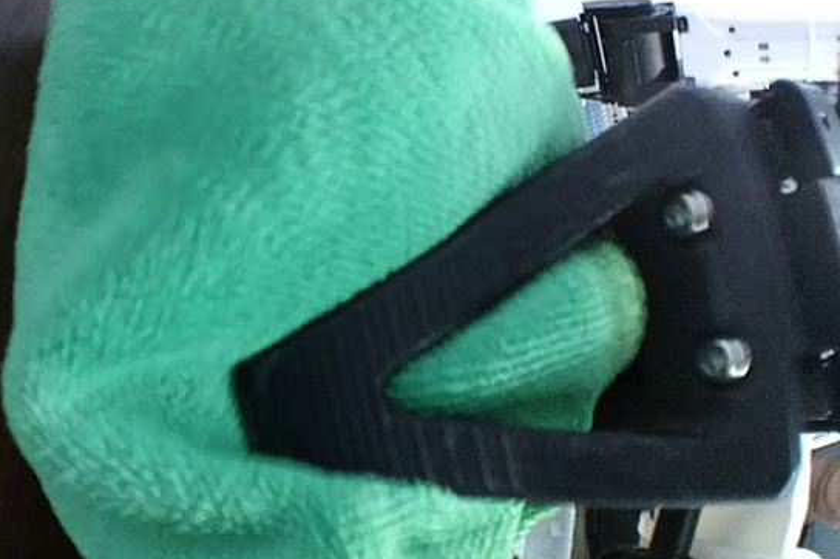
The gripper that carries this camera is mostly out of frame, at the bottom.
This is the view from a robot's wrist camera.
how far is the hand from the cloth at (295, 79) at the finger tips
The gap between the jaw tips and the cloth at (295, 79) is about 0.083 m.
